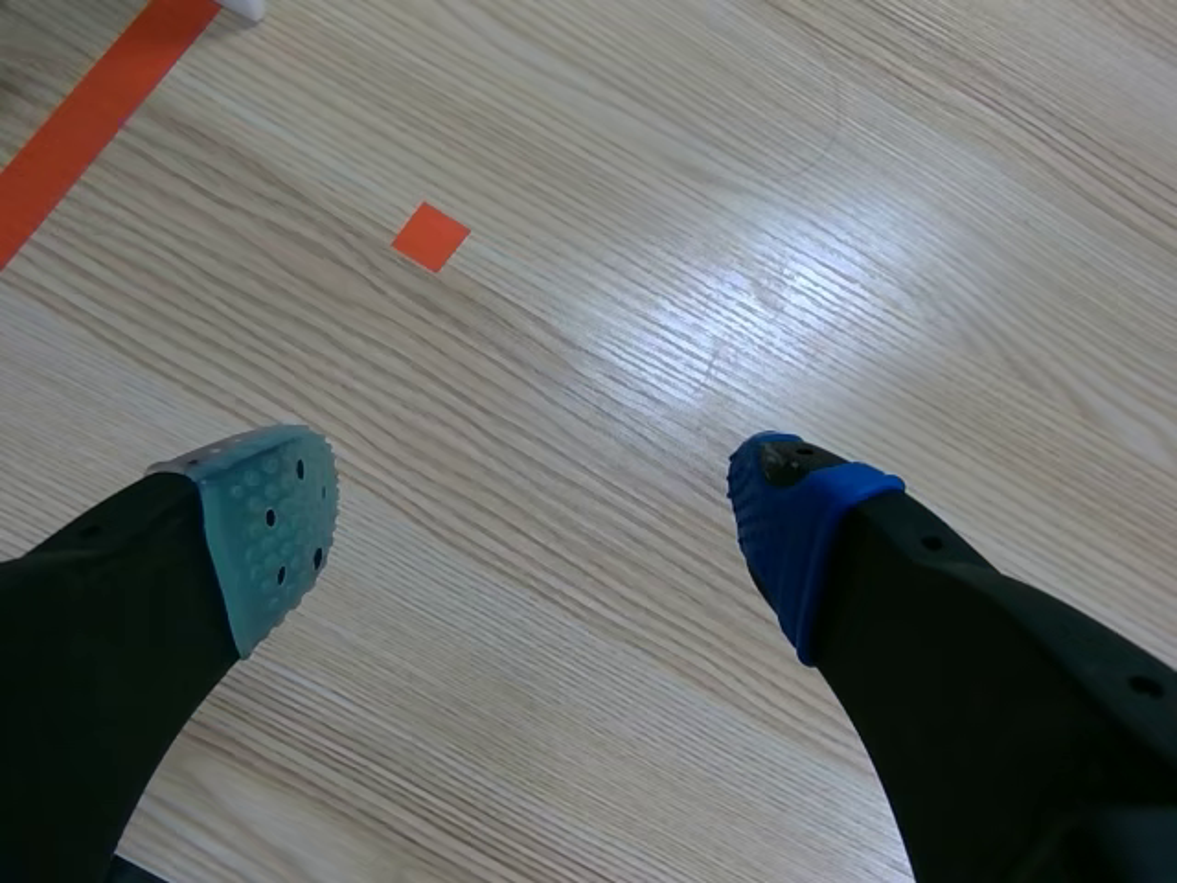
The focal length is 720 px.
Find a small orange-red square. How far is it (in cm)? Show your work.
Location: (431, 238)
Edges: (415, 262), (445, 215)
Size in the image = sqrt((445 - 415)**2 + (262 - 215)**2) = 56 px
Physical size ~ 2.0 cm
Depth = focal length * physical size / size in the image = 720 * 2.0 / 56 = 25.7 cm
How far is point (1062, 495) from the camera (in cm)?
27.7
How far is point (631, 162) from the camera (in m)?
0.273
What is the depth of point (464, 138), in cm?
26.3
